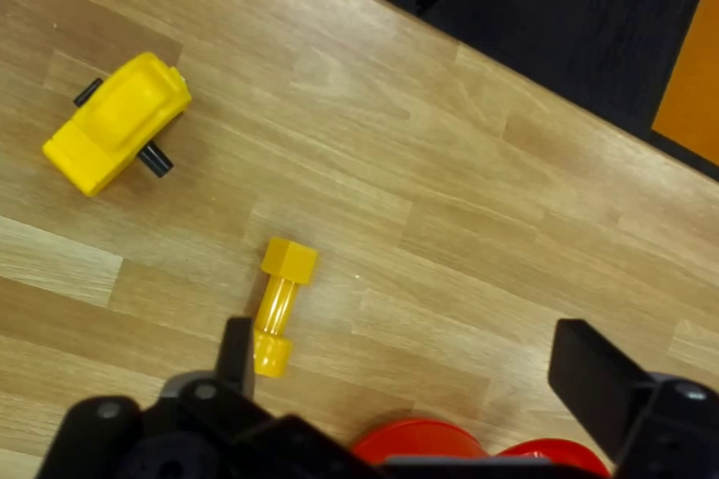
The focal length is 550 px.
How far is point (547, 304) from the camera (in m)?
0.34
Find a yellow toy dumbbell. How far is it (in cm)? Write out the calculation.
Pixel: (290, 258)
Edges: (258, 373), (294, 243)
Size in the image = √((294 - 258)² + (373 - 243)²) = 135 px
Physical size ≈ 6.7 cm
Distance = focal length · physical size / size in the image = 550 · 6.7 / 135 = 27.3 cm
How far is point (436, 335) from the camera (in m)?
0.32
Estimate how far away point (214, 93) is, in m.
0.28
